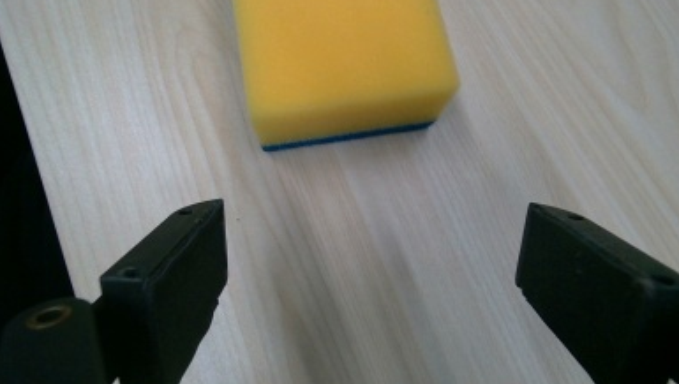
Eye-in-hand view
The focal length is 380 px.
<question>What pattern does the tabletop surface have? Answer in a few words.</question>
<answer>Pale wood grain</answer>
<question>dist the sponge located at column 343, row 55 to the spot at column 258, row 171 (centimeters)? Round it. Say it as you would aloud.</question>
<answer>Six centimetres.</answer>
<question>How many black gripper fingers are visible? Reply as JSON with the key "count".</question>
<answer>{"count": 2}</answer>
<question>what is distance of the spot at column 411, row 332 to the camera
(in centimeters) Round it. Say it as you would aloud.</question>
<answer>Fourteen centimetres.</answer>
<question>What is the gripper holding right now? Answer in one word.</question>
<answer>Nothing</answer>
